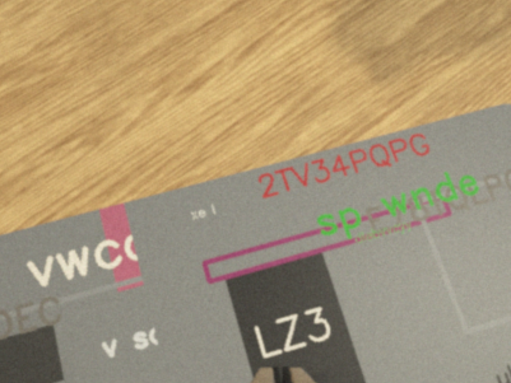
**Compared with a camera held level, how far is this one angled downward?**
73 deg

